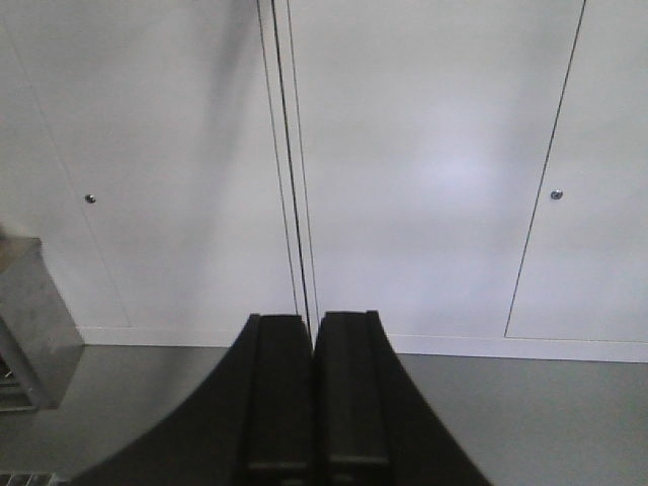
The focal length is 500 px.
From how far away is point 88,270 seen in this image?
1.109 metres

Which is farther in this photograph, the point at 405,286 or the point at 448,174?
the point at 405,286

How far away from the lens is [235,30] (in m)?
0.760

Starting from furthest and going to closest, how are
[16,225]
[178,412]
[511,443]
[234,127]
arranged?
1. [16,225]
2. [511,443]
3. [234,127]
4. [178,412]

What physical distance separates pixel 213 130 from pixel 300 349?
0.808 m

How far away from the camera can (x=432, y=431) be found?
0.075 meters

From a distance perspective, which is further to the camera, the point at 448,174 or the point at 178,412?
the point at 448,174

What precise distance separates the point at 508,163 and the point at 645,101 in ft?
0.684

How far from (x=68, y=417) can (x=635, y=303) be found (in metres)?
1.192

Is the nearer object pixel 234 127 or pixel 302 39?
pixel 302 39

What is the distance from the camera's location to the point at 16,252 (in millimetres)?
1029

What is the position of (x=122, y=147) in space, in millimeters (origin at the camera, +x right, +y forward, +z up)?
(-346, 909, 133)

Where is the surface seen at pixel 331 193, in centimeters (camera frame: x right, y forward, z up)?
(3.5, 91.9, 5.0)

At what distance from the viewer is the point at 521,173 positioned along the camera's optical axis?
0.849 metres

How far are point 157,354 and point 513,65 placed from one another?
974 millimetres

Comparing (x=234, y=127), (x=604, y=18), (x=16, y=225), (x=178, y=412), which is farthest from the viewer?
(x=16, y=225)

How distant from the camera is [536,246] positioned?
0.938m

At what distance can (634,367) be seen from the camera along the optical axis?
1.056m

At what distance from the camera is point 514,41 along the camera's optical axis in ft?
2.364

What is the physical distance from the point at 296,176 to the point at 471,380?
58.0 cm

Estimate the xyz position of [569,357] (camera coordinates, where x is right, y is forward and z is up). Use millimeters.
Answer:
(557, 1090, -298)

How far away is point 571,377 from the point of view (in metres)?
1.049
